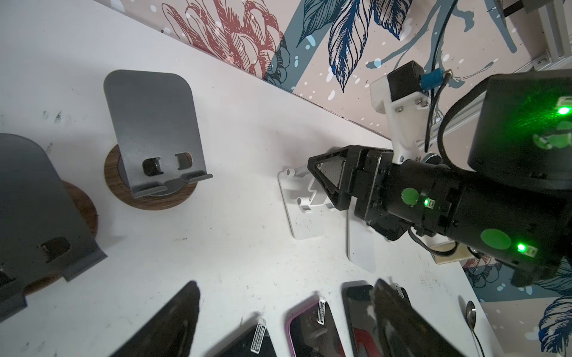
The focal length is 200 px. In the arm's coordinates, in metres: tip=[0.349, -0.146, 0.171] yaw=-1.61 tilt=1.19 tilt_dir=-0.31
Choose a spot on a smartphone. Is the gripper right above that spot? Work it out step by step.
Smartphone: pixel (312, 331)
Where the gripper would land: (198, 311)
Error right in the picture ≈ 0.138 m
Error up in the picture ≈ -0.015 m
Picture right, in the arm's axes = (cos(yaw), sin(yaw)) = (cos(-1.61), sin(-1.61)) = (-0.039, -0.999)
Picture up, in the arm's axes = (-sin(yaw), cos(yaw)) = (0.999, -0.039)
Move = error right · picture right + error up · picture up = 0.138 · (-0.039, -0.999) + (-0.015) · (0.999, -0.039) = (-0.020, -0.137) m
Target = tip + move = (0.349, -0.146) + (-0.020, -0.137) = (0.329, -0.283) m
Distance to move = √((-0.020)² + (-0.137)²) = 0.138 m
Lined up (within 0.02 m)? 0.138 ≥ 0.02, so no
